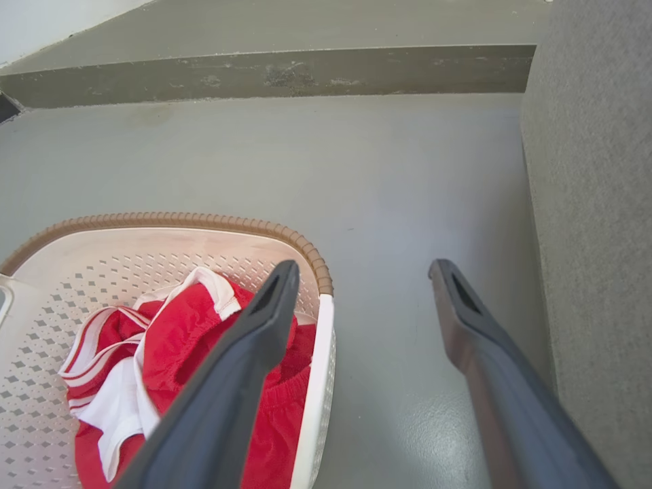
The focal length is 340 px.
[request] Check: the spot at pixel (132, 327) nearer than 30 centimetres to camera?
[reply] no
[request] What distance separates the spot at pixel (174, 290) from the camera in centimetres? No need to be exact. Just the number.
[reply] 33
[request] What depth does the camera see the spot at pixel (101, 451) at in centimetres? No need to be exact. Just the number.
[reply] 29
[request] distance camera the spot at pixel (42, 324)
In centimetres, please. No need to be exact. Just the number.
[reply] 32
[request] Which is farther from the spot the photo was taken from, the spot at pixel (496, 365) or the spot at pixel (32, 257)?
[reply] spot at pixel (32, 257)
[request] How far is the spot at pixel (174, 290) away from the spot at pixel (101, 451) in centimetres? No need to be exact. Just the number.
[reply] 15
